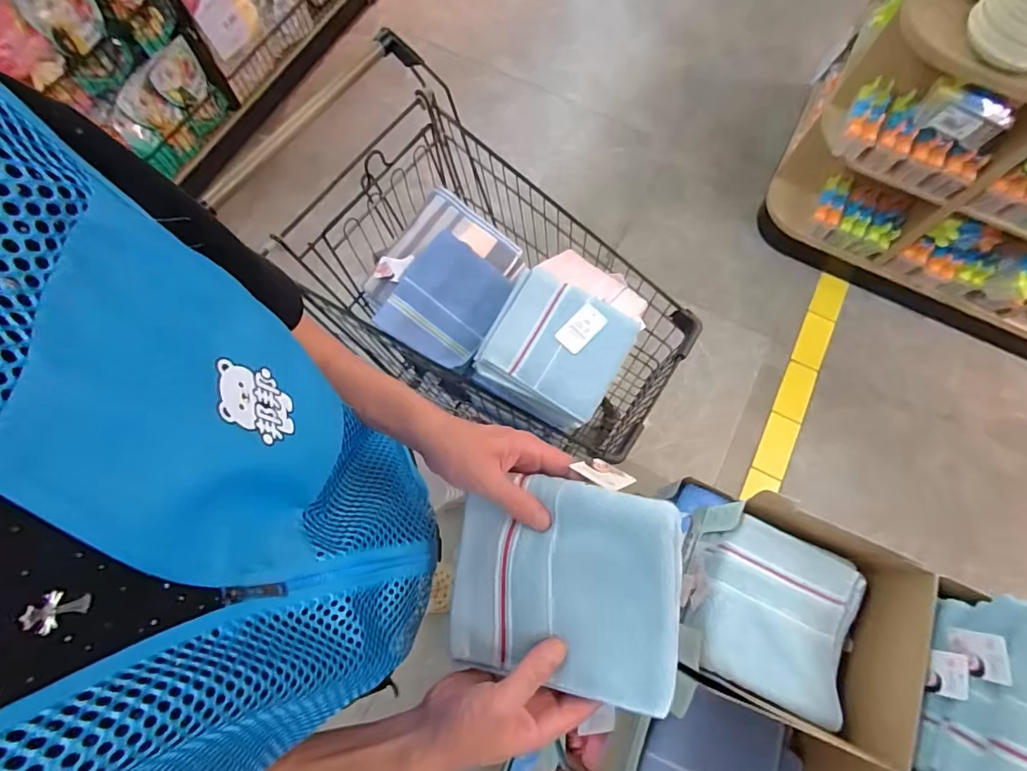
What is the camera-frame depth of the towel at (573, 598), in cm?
39.1
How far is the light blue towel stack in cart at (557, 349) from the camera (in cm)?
73.1
